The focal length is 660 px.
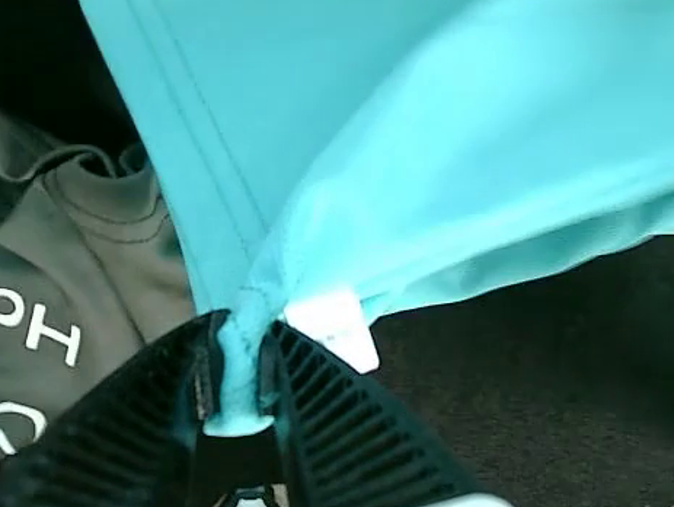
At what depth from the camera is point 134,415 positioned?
96mm

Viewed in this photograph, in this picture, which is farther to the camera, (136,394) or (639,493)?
(639,493)

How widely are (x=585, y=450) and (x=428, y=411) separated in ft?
0.193

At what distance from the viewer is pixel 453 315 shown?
23.1 centimetres

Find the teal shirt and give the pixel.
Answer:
[459,104]

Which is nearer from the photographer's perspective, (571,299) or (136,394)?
(136,394)

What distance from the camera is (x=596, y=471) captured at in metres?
0.248

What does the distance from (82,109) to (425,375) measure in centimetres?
14.8

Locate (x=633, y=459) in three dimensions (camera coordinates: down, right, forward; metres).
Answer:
(0.075, 0.108, 0.246)

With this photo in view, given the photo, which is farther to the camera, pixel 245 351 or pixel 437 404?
pixel 437 404

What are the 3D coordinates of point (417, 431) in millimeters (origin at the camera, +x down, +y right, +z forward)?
(25, 11, 95)

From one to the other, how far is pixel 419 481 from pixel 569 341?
16.0cm

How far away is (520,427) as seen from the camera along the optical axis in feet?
0.798

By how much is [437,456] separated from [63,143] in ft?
0.557

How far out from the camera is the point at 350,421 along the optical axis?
98 mm

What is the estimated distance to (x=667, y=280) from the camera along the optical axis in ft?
0.728

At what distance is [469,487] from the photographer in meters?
0.085

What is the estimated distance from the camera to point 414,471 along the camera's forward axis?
0.088m
